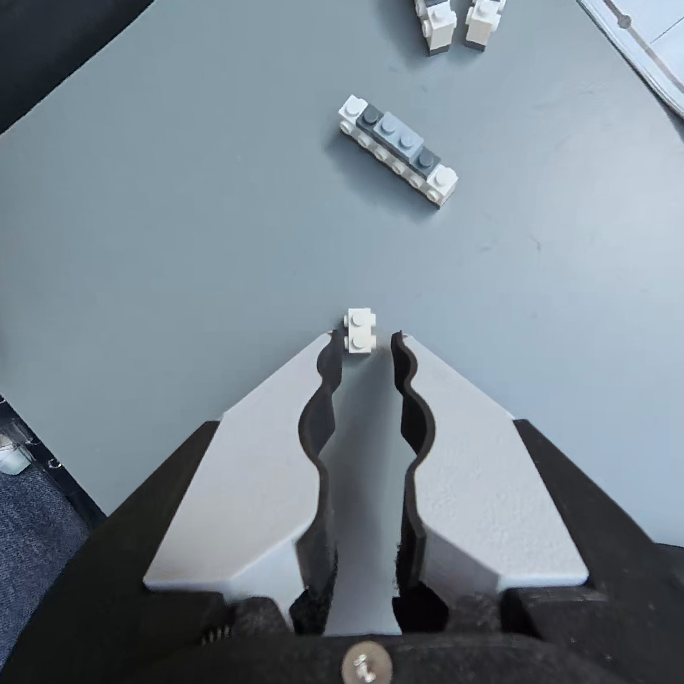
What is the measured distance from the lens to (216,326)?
16.9 centimetres

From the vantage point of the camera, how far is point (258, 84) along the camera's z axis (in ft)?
0.575

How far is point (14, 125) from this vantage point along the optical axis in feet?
0.602

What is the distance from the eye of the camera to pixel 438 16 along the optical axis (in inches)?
6.11

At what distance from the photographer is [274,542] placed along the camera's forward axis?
2.67 inches

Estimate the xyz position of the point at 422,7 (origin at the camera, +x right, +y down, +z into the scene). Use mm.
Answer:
(30, -117, 159)

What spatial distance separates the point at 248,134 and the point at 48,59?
0.076 m

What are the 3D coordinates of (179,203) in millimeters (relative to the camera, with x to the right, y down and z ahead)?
(-61, -52, 175)

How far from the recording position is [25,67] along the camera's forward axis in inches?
6.81

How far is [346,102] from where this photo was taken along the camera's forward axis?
0.158 metres

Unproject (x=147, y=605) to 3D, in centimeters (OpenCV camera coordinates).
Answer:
(-2.7, 3.8, 6.0)

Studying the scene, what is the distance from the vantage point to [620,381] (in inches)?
5.96

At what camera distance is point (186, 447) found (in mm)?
90

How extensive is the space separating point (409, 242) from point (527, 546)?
12.3cm

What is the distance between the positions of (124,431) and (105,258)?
0.221 feet
